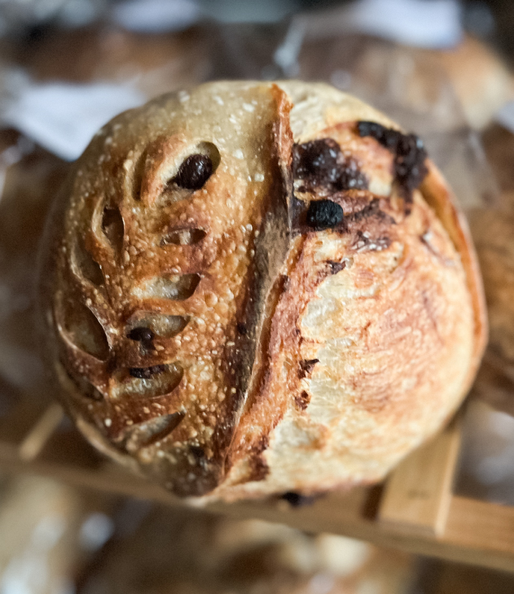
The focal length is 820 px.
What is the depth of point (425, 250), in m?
0.387
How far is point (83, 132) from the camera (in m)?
0.492
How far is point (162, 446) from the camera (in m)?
0.374
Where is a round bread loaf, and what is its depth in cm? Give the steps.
Pixel: (259, 293)
Endpoints: (44, 251), (484, 335)
Apparent size = √((484 − 44)² + (335 − 251)²) = 448 px
Real size ≈ 20.0 cm
Depth = focal length × real size ÷ apparent size = 820 × 20.0 ÷ 448 = 36.6 cm
